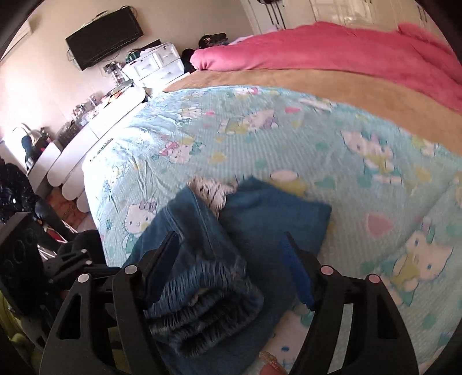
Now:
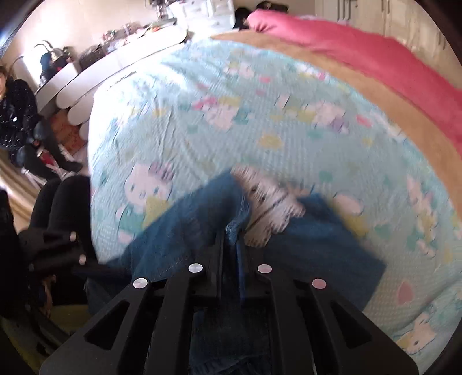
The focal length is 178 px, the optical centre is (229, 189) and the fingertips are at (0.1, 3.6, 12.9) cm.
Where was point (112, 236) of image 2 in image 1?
[122, 261]
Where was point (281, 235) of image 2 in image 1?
[226, 210]
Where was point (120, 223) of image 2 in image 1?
[126, 249]
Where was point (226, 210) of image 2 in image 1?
[188, 208]
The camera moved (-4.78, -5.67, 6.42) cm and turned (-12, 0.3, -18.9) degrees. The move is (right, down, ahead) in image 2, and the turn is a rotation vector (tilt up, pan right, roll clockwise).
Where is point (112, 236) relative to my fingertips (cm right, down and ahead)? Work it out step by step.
Match in image 1: (122, 261)
Lens distortion: noticeable, but triangulation still works here
Corrected for the turn = (122, 261) rotated by (12, -0.3, 18.9) degrees = (114, 185)
Disparity in y = 185 - 236 = -51 px
Pixels from centre = 185 - 189 = -4 px
Depth = (focal length * move down - pixels from centre * move ahead) / disparity = (178 * (-5.67) - (-4) * 6.42) / (-51) = (-1009.26 - (-25.68)) / (-51) = -983.58 / (-51) = 19.3 cm
Right of the camera: about -15.6 cm
Down from the camera: about 6.3 cm
Offset = (right, down, depth) - fingertips = (-15.6, 6.3, 19.3) - (0.1, 3.6, 12.9) = (-15.7, 2.7, 6.4) cm
Is that point where the fingertips would close? no
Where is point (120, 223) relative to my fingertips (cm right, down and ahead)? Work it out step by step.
Match in image 1: (126, 249)
Lens distortion: noticeable, but triangulation still works here
Corrected for the turn = (126, 249) rotated by (12, -0.3, 18.9) degrees = (120, 175)
Disparity in y = 175 - 223 = -48 px
Pixels from centre = 175 - 189 = -14 px
Depth = (focal length * move down - pixels from centre * move ahead) / disparity = (178 * (-5.67) - (-14) * 6.42) / (-48) = (-1009.26 - (-89.88)) / (-48) = -919.38 / (-48) = 19.2 cm
Right of the camera: about -13.8 cm
Down from the camera: about 4.3 cm
Offset = (right, down, depth) - fingertips = (-13.8, 4.3, 19.2) - (0.1, 3.6, 12.9) = (-13.9, 0.7, 6.3) cm
Is that point where the fingertips would close? no
